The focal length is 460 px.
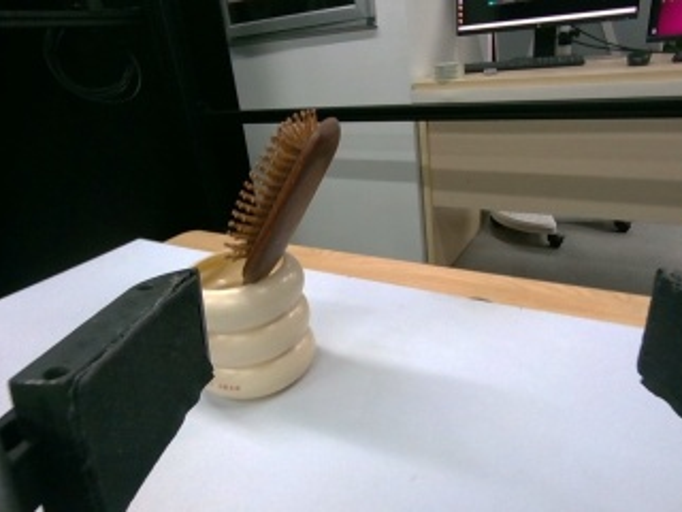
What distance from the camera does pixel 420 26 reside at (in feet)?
4.746

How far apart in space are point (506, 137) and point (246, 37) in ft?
3.241

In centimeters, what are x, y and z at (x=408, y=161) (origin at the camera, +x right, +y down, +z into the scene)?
(23.1, -32.2, 156.1)

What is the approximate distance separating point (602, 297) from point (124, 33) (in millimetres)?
1582

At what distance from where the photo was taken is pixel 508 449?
29.9 centimetres

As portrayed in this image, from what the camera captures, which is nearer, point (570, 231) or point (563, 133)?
point (563, 133)

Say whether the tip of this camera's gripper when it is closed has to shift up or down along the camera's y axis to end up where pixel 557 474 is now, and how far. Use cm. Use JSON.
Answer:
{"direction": "down", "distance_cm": 12.8}

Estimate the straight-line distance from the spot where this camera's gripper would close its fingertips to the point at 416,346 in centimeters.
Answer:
31.8

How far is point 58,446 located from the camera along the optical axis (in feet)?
0.208

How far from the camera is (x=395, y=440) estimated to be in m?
0.323

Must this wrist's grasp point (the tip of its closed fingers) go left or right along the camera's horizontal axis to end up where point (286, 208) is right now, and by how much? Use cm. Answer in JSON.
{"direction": "left", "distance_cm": 5.3}

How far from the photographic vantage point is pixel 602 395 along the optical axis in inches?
12.87

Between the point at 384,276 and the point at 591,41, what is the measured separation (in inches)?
68.03

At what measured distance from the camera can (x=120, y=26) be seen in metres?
1.473

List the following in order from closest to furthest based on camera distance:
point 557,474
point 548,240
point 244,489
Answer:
point 557,474
point 244,489
point 548,240

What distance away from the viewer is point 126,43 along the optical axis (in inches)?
59.53

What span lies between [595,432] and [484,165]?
49.87 inches

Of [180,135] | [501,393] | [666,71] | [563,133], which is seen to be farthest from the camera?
[180,135]

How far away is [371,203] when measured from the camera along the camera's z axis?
169.3 centimetres

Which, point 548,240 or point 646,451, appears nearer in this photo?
point 646,451

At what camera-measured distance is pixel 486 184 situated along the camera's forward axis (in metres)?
1.485

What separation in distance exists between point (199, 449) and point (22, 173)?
4.416ft

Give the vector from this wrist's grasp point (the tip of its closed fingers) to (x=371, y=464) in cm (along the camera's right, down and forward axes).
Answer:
(0.3, 13.0, 19.6)

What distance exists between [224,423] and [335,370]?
98 millimetres

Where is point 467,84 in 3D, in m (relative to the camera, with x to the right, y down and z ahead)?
(0.378, -0.510, 1.345)

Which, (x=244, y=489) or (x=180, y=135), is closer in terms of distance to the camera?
(x=244, y=489)

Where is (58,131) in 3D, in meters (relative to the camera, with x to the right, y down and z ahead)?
(-0.823, -0.366, 1.422)
